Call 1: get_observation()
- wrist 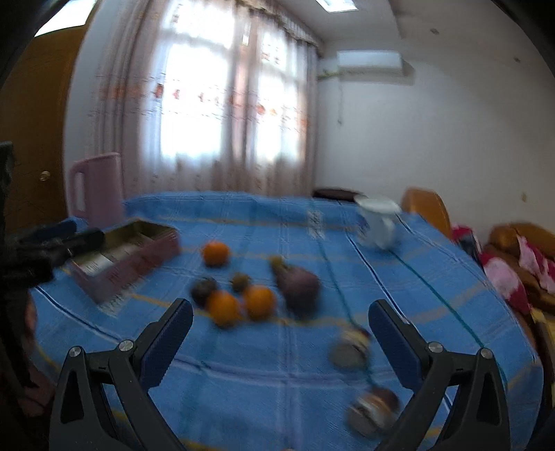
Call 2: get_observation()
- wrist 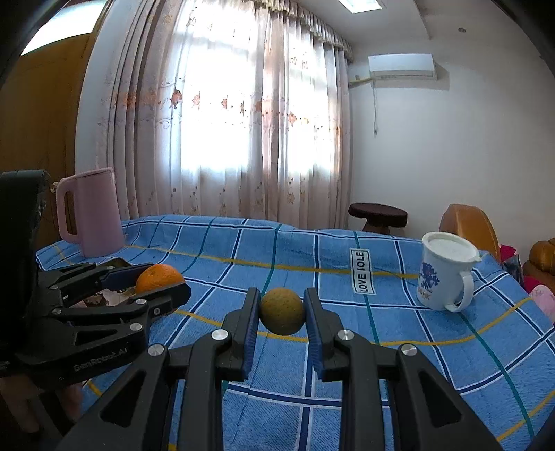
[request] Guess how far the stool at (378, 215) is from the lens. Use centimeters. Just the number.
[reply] 179.6
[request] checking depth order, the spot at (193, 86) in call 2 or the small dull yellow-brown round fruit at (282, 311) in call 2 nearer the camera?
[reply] small dull yellow-brown round fruit at (282, 311) in call 2
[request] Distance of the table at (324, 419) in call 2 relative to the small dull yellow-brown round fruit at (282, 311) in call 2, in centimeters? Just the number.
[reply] 11.5
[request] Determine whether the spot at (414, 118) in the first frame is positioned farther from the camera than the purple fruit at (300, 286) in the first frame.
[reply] yes
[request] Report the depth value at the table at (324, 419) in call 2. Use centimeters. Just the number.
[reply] 12.4
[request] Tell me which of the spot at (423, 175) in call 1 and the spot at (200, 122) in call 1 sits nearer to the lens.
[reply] spot at (200, 122) in call 1
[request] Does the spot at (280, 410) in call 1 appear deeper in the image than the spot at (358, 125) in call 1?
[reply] no
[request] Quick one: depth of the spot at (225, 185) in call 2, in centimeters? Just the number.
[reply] 131.8
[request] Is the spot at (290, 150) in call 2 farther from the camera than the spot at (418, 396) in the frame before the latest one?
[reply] yes
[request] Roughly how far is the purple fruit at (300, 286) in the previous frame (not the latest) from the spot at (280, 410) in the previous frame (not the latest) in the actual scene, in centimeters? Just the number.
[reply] 13.4
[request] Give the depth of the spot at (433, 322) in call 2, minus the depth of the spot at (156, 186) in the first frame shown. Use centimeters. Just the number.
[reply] -89.6
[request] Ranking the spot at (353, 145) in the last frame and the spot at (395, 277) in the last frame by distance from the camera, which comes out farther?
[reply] spot at (353, 145) in the last frame
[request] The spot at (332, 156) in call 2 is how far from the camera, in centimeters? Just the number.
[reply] 206.1
